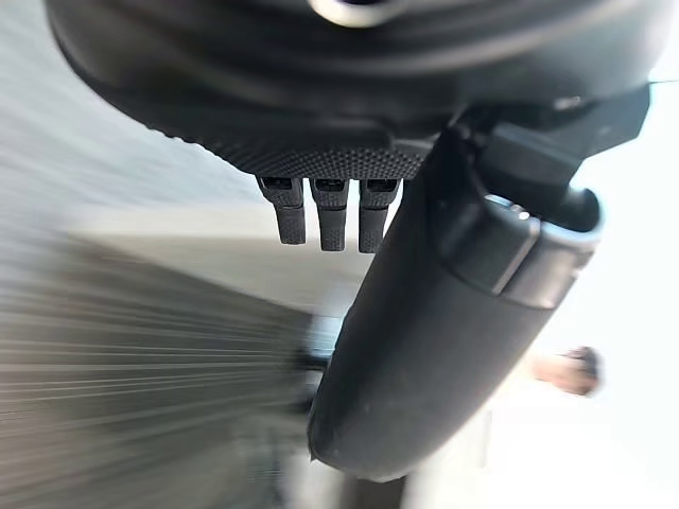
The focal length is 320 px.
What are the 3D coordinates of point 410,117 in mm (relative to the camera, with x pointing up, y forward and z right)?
(23, 48, 8)

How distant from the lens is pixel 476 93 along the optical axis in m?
0.045

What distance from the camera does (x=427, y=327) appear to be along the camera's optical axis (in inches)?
2.21

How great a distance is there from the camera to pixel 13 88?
51.5 cm

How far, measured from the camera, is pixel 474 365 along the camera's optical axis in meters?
0.058

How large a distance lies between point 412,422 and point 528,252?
45 millimetres

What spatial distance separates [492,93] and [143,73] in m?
0.051

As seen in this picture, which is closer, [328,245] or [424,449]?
[424,449]

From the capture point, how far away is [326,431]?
84 millimetres

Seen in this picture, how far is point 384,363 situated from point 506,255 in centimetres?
3.2

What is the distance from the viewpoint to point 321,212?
0.139 m

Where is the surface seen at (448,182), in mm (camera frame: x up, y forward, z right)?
(13, 48, 14)

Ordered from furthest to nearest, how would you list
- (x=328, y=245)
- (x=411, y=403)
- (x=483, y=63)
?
(x=328, y=245) > (x=411, y=403) > (x=483, y=63)

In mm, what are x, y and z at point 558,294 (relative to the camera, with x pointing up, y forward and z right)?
(-4, 49, 32)

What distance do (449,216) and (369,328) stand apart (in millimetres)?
29

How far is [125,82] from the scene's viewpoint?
49mm

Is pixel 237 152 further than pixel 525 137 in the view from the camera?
Yes

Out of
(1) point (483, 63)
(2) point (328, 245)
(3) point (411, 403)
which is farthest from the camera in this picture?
(2) point (328, 245)

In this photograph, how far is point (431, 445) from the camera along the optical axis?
74 millimetres

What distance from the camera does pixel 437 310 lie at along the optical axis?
54 millimetres

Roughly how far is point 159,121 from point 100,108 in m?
0.831

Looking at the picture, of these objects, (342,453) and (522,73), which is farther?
(342,453)
